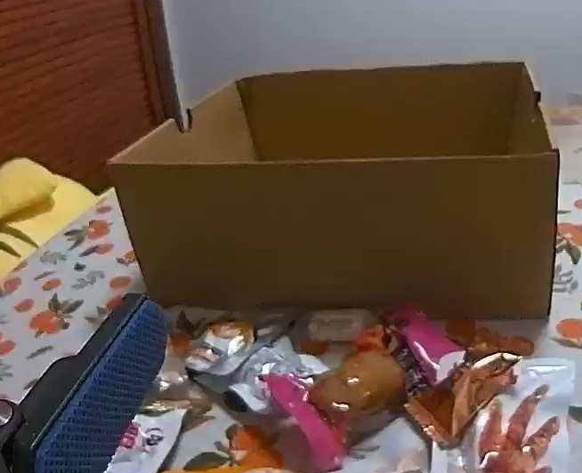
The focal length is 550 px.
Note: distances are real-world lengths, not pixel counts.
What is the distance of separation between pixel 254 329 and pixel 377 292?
86 millimetres

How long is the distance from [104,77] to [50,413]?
130.4cm

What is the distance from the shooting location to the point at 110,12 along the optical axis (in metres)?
1.235

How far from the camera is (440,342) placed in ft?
1.013

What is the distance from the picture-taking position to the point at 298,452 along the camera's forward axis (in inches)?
11.24

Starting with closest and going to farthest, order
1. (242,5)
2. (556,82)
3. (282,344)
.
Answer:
1. (282,344)
2. (556,82)
3. (242,5)

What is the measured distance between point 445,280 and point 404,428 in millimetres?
103

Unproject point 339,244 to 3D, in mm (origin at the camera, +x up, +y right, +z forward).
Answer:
(-5, 31, 348)

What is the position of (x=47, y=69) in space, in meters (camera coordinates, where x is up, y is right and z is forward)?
(0.328, -0.535, 1.058)

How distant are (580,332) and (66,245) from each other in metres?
0.486

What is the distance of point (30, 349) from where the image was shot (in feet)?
1.312

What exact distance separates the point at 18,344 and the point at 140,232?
0.482 ft

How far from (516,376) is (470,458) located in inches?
2.23

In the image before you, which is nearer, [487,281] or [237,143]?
[487,281]

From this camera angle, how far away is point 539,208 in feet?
0.962

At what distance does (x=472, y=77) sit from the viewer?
1.582 ft

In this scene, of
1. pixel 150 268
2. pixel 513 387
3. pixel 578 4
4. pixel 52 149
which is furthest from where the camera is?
pixel 578 4

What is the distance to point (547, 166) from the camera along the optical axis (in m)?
0.278

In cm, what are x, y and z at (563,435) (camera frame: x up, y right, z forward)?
(-10.3, 12.6, 23.2)

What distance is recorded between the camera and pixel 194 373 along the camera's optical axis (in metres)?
0.343

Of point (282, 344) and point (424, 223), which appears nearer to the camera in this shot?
point (424, 223)

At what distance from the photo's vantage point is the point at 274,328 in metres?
0.365
